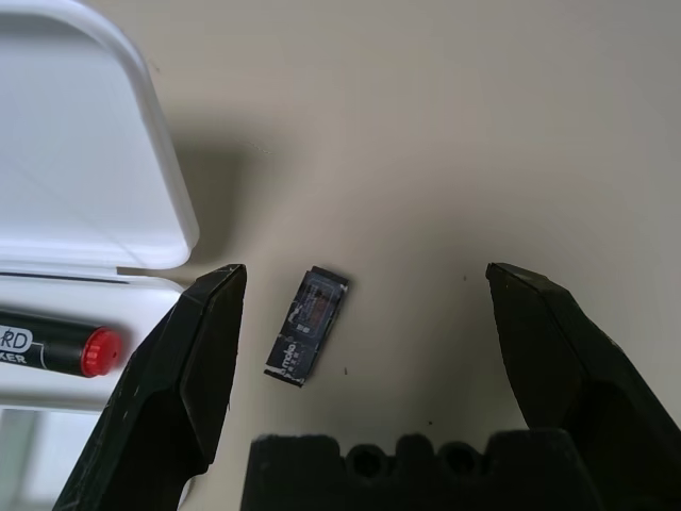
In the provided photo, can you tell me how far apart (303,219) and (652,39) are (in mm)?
179

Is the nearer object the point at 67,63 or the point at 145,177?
the point at 67,63

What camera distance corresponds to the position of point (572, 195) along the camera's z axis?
0.171 m

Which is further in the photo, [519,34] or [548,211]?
[519,34]

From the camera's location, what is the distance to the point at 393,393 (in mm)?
156

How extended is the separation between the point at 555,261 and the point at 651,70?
0.102 metres

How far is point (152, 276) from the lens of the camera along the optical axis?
6.57 inches

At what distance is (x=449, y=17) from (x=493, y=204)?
0.094 metres

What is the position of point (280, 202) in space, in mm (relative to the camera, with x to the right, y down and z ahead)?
(-22, -21, 174)

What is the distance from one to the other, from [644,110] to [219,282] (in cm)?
19.2

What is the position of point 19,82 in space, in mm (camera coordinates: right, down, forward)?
(-84, -46, 112)

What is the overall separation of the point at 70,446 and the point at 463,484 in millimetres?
147

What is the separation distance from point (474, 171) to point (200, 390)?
139mm

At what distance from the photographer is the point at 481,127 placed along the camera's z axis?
7.08 inches

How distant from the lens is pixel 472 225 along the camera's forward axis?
0.557 ft

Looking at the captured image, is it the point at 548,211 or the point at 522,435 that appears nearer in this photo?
the point at 522,435

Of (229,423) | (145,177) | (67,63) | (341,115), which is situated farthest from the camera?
(341,115)

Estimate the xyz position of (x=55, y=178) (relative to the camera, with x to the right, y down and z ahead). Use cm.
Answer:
(-8.9, -2.4, 13.4)

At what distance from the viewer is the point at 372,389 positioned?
15.6cm

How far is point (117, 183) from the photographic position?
5.22 inches

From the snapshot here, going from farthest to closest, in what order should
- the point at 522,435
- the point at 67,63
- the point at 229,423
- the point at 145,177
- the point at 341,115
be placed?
the point at 341,115
the point at 229,423
the point at 145,177
the point at 67,63
the point at 522,435

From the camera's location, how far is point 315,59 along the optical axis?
7.51 inches

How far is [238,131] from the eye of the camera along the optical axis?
185 millimetres
